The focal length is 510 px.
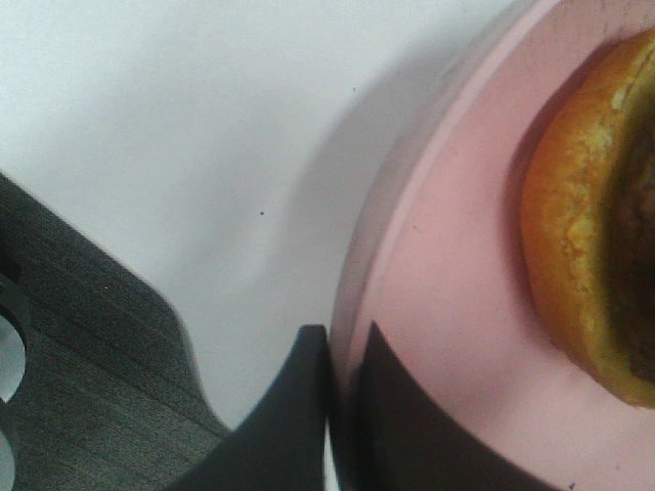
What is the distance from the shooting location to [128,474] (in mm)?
805

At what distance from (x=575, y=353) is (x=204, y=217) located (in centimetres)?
12.0

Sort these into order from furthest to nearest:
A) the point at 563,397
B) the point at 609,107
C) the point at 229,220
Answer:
the point at 229,220 > the point at 563,397 > the point at 609,107

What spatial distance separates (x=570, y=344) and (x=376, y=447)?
0.08 metres

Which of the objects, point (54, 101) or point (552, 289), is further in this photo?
point (54, 101)

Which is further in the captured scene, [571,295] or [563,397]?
[563,397]

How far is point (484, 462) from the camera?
68 millimetres

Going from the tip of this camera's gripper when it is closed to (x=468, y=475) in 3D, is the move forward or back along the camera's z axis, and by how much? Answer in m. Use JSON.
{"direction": "back", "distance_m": 0.057}

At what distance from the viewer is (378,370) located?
3.68 inches

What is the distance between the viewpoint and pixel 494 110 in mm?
119

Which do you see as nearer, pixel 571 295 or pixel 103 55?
pixel 571 295

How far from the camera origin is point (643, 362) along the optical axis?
0.406ft

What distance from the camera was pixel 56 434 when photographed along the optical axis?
74.3 cm

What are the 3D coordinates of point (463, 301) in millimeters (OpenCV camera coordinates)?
(34, 19, 130)

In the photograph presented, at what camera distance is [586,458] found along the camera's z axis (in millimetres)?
153

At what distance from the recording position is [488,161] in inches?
4.86

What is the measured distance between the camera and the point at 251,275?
19.0cm

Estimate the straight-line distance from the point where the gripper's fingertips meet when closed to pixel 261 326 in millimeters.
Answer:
81

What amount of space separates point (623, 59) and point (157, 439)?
85.6 cm

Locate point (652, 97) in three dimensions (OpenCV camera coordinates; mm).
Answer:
(74, -30, 118)

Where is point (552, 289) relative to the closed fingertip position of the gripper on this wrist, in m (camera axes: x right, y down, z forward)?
(0.055, -0.016, 0.006)

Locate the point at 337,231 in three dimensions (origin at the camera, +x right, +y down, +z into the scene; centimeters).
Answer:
(0.4, 0.2, 20.4)

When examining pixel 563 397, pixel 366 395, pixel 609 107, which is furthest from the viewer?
pixel 563 397

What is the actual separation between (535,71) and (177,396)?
807 mm

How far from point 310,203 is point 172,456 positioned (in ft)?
2.56

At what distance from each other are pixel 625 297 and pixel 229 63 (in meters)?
0.13

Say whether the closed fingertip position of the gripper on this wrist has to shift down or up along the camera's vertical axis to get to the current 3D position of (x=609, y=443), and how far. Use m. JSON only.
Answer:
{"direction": "down", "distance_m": 0.034}
